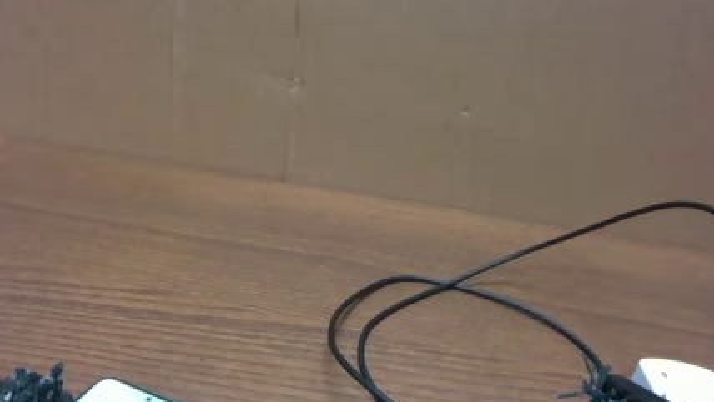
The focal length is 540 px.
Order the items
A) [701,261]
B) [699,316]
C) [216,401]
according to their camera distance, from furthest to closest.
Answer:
[701,261] > [699,316] > [216,401]

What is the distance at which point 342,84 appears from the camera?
59.2cm

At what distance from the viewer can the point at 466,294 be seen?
46.7cm

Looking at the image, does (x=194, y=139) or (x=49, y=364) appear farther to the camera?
(x=194, y=139)

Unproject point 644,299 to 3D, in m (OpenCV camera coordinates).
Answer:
(0.255, 0.088, 0.492)

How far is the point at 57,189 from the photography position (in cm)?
56.6

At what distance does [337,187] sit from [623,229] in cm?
31.9

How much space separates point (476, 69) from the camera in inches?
22.33

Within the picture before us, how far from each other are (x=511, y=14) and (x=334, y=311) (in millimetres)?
342

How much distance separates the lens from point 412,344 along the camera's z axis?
39.9 centimetres

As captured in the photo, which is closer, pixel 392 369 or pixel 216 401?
pixel 216 401

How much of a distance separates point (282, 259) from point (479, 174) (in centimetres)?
25.0

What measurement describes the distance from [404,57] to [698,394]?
392 millimetres

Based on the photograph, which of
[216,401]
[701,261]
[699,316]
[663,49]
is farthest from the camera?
[701,261]

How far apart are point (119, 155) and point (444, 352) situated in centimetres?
47.7

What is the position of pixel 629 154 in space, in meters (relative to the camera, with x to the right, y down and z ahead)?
(0.283, -0.049, 0.578)

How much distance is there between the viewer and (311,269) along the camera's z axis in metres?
0.476

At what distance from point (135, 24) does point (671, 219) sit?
24.64 inches

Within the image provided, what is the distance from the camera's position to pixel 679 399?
321 mm

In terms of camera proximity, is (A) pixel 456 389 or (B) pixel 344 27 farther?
(B) pixel 344 27

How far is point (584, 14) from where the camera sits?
53.5cm

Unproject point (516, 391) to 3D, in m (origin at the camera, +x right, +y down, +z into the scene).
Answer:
(0.107, 0.128, 0.369)

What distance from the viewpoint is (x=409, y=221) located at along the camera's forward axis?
584mm
